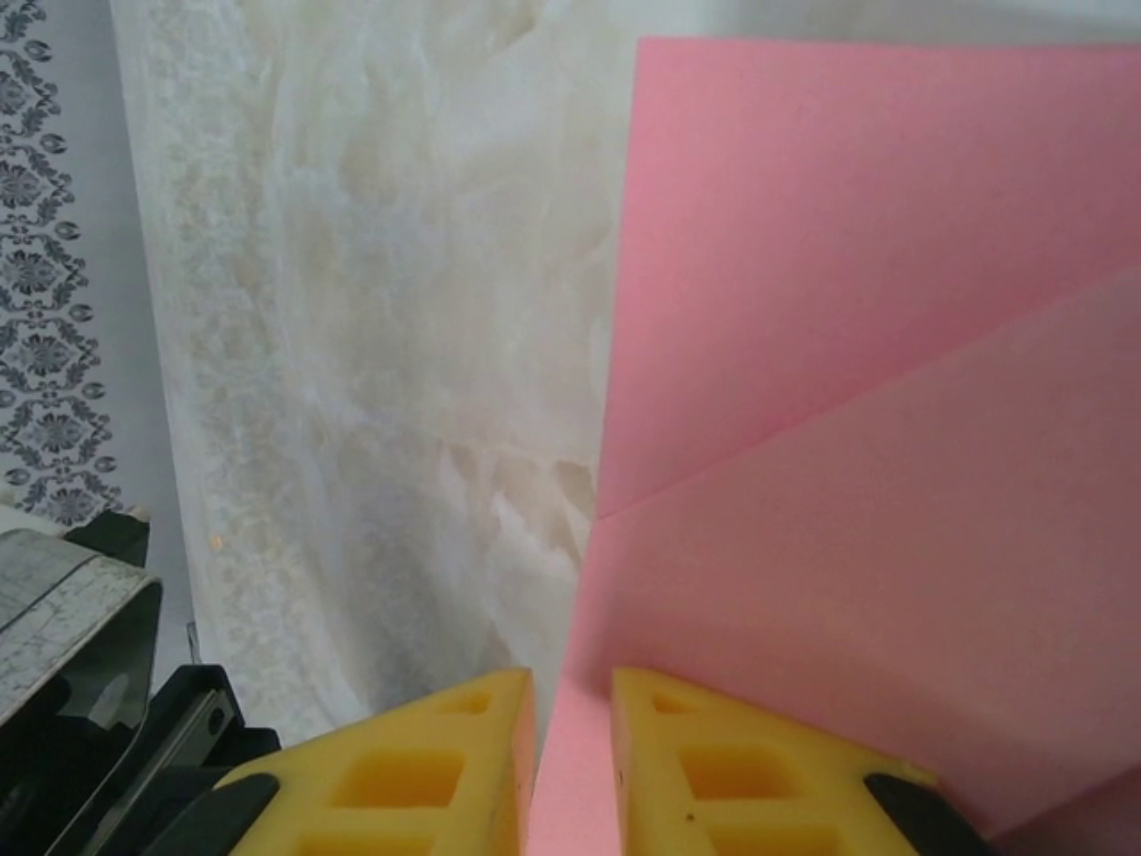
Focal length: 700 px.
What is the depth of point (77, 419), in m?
0.519
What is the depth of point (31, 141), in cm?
46.8
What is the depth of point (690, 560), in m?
0.082
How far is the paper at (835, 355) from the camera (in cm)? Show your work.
Physical span ≈ 6.5 cm
Endpoints: (835, 45), (835, 730)
Apparent span = 730 − 45 = 685 px
Depth = focal length × physical span ÷ apparent span = 700 × 6.5 ÷ 685 = 6.6 cm
